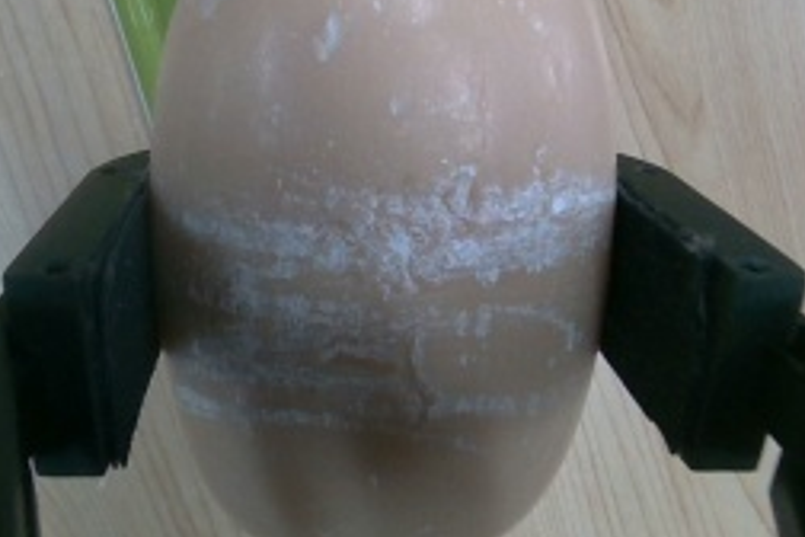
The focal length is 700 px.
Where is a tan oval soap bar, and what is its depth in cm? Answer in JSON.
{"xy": [384, 139], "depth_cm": 6.6}
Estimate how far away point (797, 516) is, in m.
0.065
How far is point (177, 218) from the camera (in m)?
0.076
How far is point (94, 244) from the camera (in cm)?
6.9
